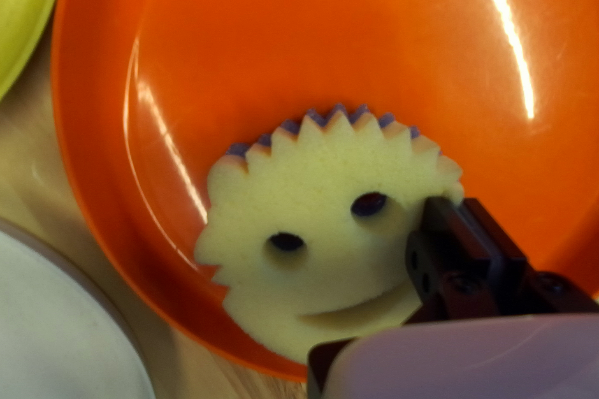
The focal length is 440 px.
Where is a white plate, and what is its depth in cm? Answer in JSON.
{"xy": [12, 369], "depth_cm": 23.9}
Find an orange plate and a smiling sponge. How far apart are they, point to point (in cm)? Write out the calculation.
Orange plate: pixel (525, 79), depth ≈ 18.1 cm
Smiling sponge: pixel (320, 191), depth ≈ 15.1 cm
Offset in the image plane ≈ 10.1 cm
Depth offset = 18.1 - 15.1 = 3.0 cm
Total distance = √(offset in the image plane² + depth offset²) = √(10.1² + 3.0²) = 10.5 cm
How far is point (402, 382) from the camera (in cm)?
7.0
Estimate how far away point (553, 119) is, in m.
0.188
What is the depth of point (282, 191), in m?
0.152
